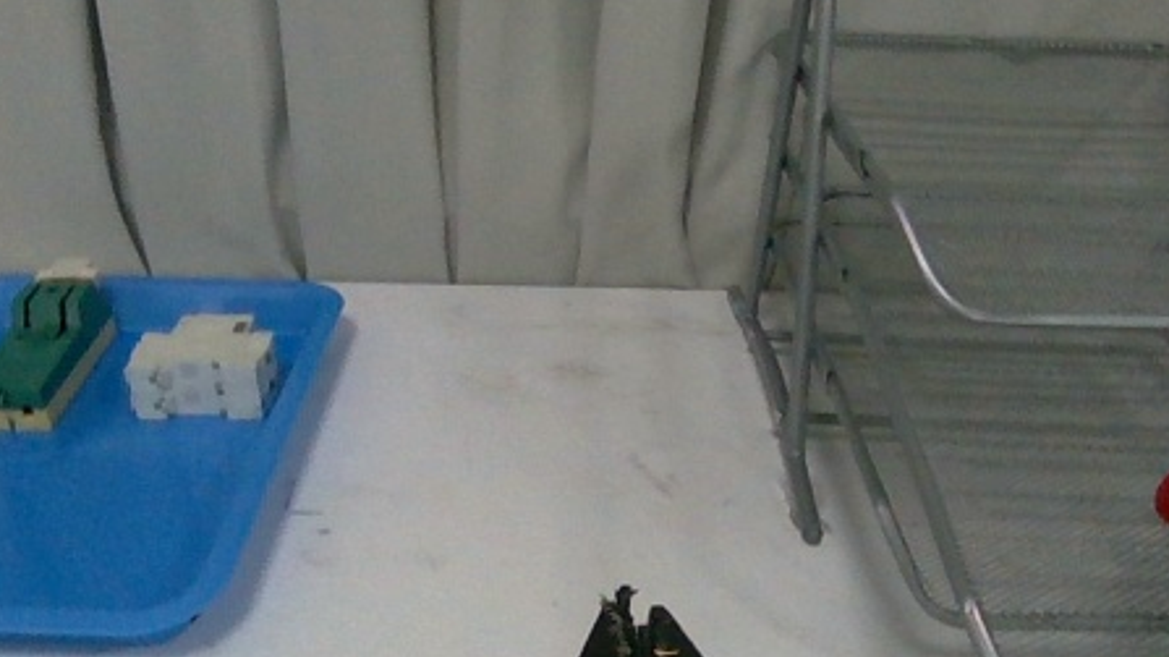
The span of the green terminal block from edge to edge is 5.4 centimeters.
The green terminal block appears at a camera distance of 59.4 centimeters.
